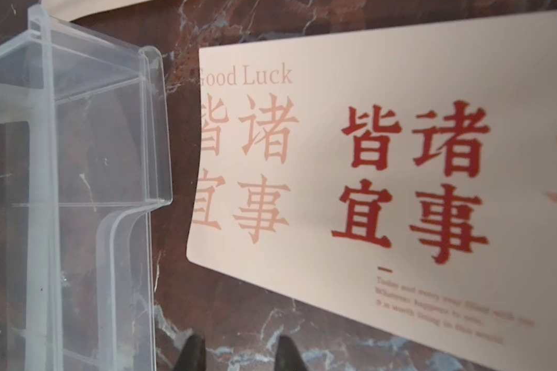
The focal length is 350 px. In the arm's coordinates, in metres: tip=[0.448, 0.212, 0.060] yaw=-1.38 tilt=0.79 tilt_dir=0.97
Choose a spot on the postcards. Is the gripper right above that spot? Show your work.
Postcards: pixel (418, 182)
Spot straight below the gripper: (311, 298)
Offset right in the image ≈ 0.038 m
Offset up in the image ≈ 0.042 m
Image right, in the arm's axes = (cos(yaw), sin(yaw)) = (cos(-1.38), sin(-1.38)) = (0.190, -0.982)
Image up, in the arm's axes = (-sin(yaw), cos(yaw)) = (0.982, 0.190)
Move = offset right × image right + offset up × image up = 0.038 × (0.190, -0.982) + 0.042 × (0.982, 0.190) = (0.048, -0.029) m
New position = tip + move = (0.448, 0.212) + (0.048, -0.029) = (0.496, 0.183) m
Distance to move = √(0.048² + (-0.029)²) = 0.056 m
Lined up (within 0.02 m)? 0.056 ≥ 0.02, so no
